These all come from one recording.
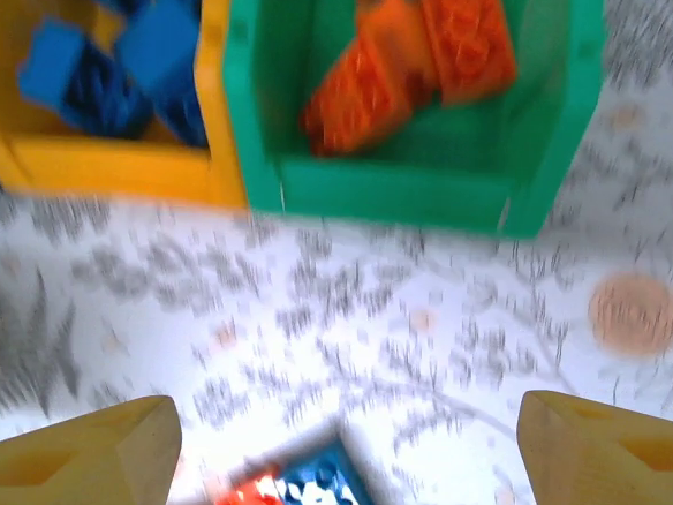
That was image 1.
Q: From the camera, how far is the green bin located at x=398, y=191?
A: From where the picture was taken, the green bin located at x=398, y=191 is about 7.0 inches away.
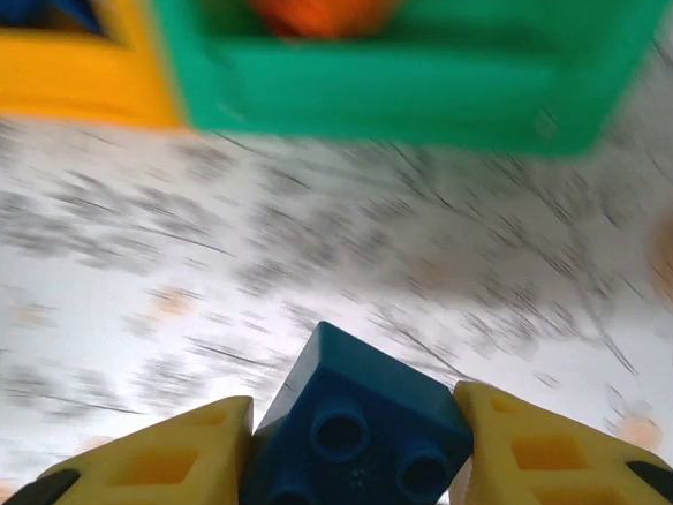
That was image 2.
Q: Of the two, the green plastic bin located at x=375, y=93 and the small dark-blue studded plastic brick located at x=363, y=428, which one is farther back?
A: Looking at the green plastic bin located at x=375, y=93 and the small dark-blue studded plastic brick located at x=363, y=428, the one further back is the green plastic bin.
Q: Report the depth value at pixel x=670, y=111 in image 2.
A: The depth of pixel x=670, y=111 in image 2 is 5.9 inches.
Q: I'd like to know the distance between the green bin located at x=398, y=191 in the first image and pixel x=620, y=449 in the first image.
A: Taking depth into account, the green bin located at x=398, y=191 in the first image and pixel x=620, y=449 in the first image are 4.9 inches apart.
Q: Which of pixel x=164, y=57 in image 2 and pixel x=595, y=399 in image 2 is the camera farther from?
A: Of pixel x=164, y=57 in image 2 and pixel x=595, y=399 in image 2, the one sitting further away is pixel x=595, y=399 in image 2.
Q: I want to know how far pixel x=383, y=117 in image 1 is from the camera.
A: From the lens, pixel x=383, y=117 in image 1 is about 6.9 inches away.
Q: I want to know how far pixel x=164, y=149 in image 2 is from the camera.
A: The depth of pixel x=164, y=149 in image 2 is 6.8 inches.
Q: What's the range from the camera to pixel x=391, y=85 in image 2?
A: The z-distance from the camera to pixel x=391, y=85 in image 2 is 4.7 inches.
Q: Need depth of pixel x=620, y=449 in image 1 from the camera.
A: The z-distance from the camera to pixel x=620, y=449 in image 1 is 2.6 inches.
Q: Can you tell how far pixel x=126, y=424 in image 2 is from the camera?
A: The camera's distance to pixel x=126, y=424 in image 2 comes out to 7.1 inches.
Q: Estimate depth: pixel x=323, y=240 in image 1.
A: Relative to the camera, pixel x=323, y=240 in image 1 sits at a depth of 8.8 inches.
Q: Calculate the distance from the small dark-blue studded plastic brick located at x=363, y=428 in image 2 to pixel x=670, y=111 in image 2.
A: The real-world distance between the small dark-blue studded plastic brick located at x=363, y=428 in image 2 and pixel x=670, y=111 in image 2 is approximately 6.1 inches.
